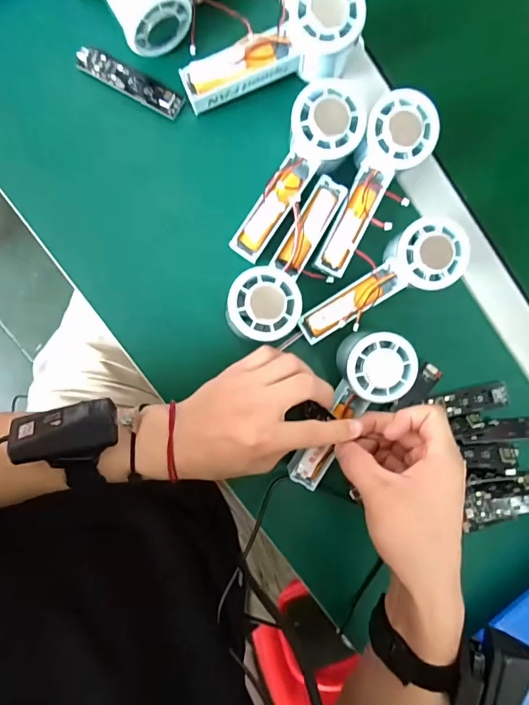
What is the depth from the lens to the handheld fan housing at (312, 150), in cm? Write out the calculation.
Edges: (339, 78), (254, 263)
Real size parallel to the image plane ≈ 17.0 cm
Apparent size = sqrt((339 - 254)^2 + (263 - 78)^2) = 204 px
Focal length ≈ 430 px
Distance = focal length * real size / apparent size = 430 * 17.0 / 204 = 35.8 cm
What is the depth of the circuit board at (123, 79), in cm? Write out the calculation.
Edges: (76, 52), (181, 110)
Real size parallel to the image plane ≈ 10.3 cm
Apparent size = sqrt((181 - 76)^2 + (110 - 52)^2) = 120 px
Distance = focal length * real size / apparent size = 430 * 10.3 / 120 = 36.9 cm
